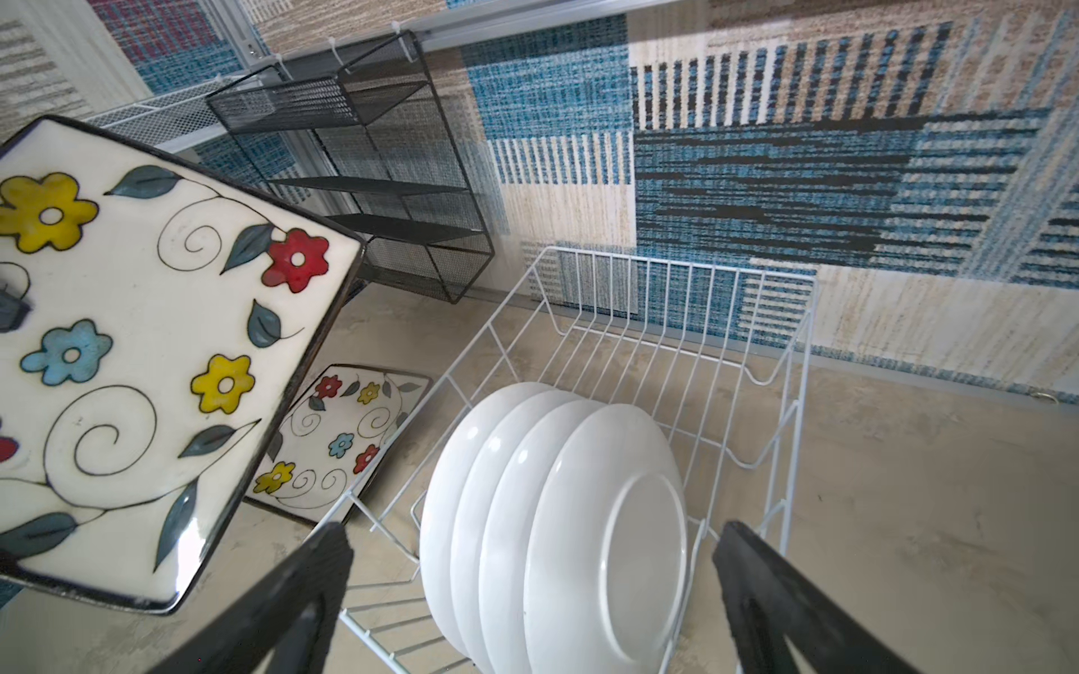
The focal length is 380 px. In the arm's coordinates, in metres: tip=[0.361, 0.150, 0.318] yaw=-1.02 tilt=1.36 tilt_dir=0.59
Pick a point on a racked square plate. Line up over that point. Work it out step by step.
Racked square plate: at (177, 282)
Going straight down, the gripper lands: below the picture
Gap right in the picture ≈ -0.210 m
Gap up in the picture ≈ 0.155 m
Picture right, in the arm's axes = (cos(yaw), sin(yaw)) = (cos(-1.02), sin(-1.02)) = (0.523, -0.852)
Picture up, in the arm's axes = (-sin(yaw), cos(yaw)) = (0.852, 0.523)
Move = gap right · picture right + gap up · picture up = -0.210 · (0.523, -0.852) + 0.155 · (0.852, 0.523) = (0.022, 0.260) m
New position = tip + move = (0.361, 0.150) + (0.022, 0.260) = (0.383, 0.410) m
Length of the move = √(0.022² + 0.260²) = 0.261 m
Lined up before moving (within 0.02 m)? 0.261 ≥ 0.02, so no
